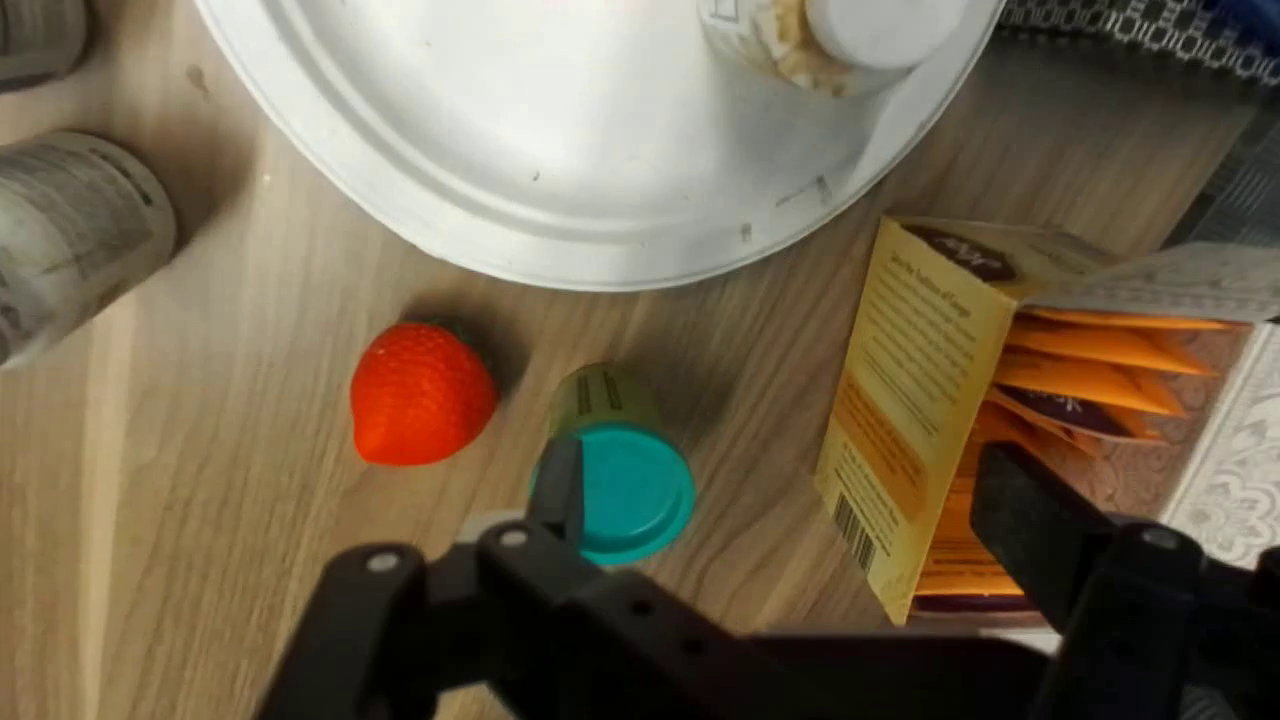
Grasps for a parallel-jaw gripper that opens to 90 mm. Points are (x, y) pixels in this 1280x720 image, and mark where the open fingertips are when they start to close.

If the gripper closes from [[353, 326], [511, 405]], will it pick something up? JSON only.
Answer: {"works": true}

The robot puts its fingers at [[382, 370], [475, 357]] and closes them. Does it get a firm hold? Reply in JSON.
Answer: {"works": false, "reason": "too_narrow"}

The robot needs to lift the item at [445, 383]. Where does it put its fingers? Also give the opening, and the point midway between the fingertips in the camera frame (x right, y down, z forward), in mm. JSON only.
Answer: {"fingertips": [[329, 341], [528, 400]], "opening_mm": 65, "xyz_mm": [-69, 3, 240]}

